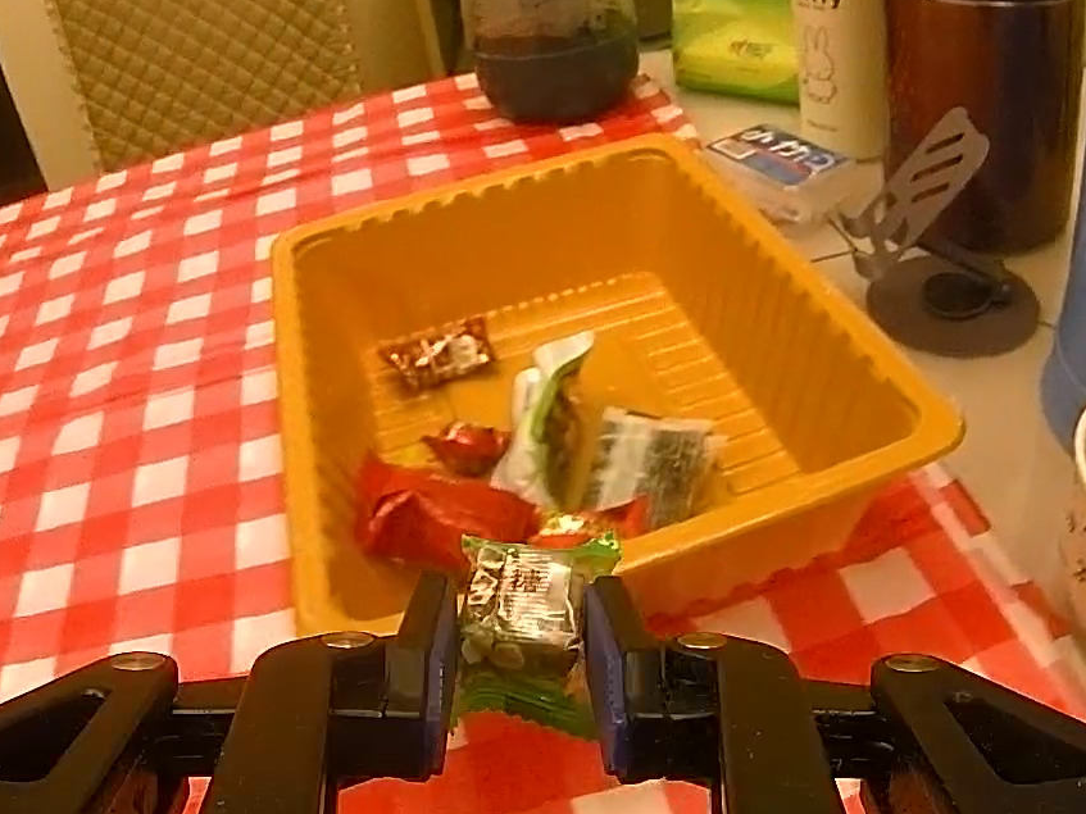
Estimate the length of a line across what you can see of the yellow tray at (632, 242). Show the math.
Actual span ~ 22.7 cm
Opposite edges: (281, 403), (902, 356)
Span in the image = sqrt((902 - 281)**2 + (403 - 356)**2) = 623 px
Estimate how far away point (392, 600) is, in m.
0.316
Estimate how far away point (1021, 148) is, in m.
0.431
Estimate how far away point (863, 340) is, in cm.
32.6
